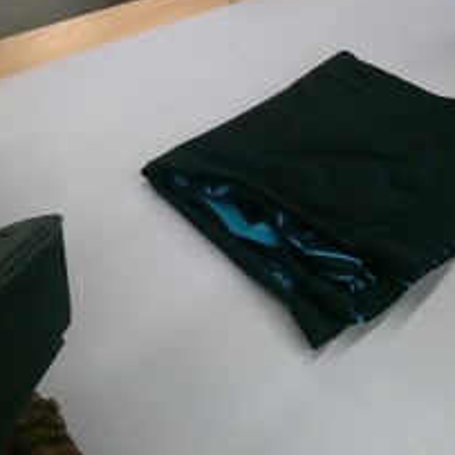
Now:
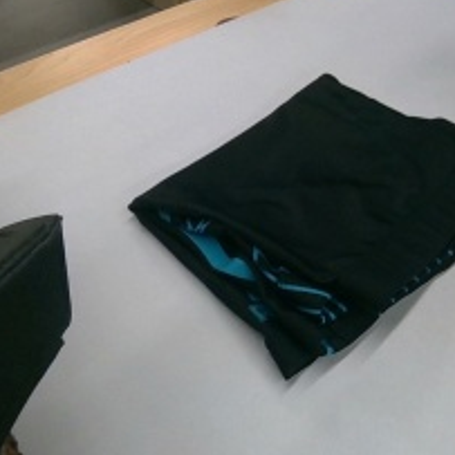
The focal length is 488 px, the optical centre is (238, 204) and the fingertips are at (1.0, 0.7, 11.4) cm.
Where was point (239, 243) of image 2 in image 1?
[263, 207]
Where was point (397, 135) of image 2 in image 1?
[420, 112]
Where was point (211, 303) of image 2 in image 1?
[231, 269]
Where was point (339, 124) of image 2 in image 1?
[359, 99]
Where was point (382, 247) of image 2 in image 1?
[412, 217]
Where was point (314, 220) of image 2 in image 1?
[340, 189]
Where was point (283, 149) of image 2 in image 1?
[303, 120]
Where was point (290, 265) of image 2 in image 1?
[317, 230]
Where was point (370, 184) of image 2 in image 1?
[394, 158]
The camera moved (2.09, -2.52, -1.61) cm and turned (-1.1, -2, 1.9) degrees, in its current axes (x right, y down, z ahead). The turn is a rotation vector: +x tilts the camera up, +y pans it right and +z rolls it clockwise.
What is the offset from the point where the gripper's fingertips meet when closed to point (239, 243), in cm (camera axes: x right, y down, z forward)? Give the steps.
Match in image 1: (263, 207)
Lens distortion: small
Corrected for the turn = (263, 207) rotated by (1.1, 2, -1.9) degrees = (280, 197)
Parallax in y = 197 - 243 = -46 px
Pixels from centre = 197 - 204 = -7 px
Depth = (focal length * move down - pixels from centre * move ahead) / parallax = (488 * (-2.52) - (-7) * (-1.61)) / (-46) = (-1229.76 - 11.27) / (-46) = -1241.03 / (-46) = 27.0 cm
Right of the camera = (x - centre x) * depth / focal length = (239 - 238) * 27.0 / 488 = 0.1 cm
Down from the camera = (y - centre y) * depth / focal length = (243 - 204) * 27.0 / 488 = 2.2 cm
From the fingertips = (right, down, depth) - fingertips = (0.1, 2.2, 27.0) - (1.0, 0.7, 11.4) = (-0.9, 1.5, 15.6) cm
Between the fingers? no
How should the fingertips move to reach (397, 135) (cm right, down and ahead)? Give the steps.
Match in image 1: (420, 112)
Lens distortion: small
Corrected for the turn = (420, 112) rotated by (1.1, 2, -1.9) degrees = (437, 95)
Parallax in x = 437 - 397 = 40 px
Pixels from centre = 437 - 238 = 199 px
Depth = (focal length * move right - pixels from centre * move ahead) / parallax = (488 * 2.09 - 199 * (-1.61)) / 40 = (1019.92 - (-320.39)) / 40 = 1340.31 / 40 = 33.5 cm
Right of the camera = (x - centre x) * depth / focal length = (397 - 238) * 33.5 / 488 = 10.9 cm
Down from the camera = (y - centre y) * depth / focal length = (135 - 204) * 33.5 / 488 = -4.7 cm
From the fingertips = (right, down, depth) - fingertips = (10.9, -4.7, 33.5) - (1.0, 0.7, 11.4) = (9.9, -5.4, 22.1) cm
Between the fingers? no
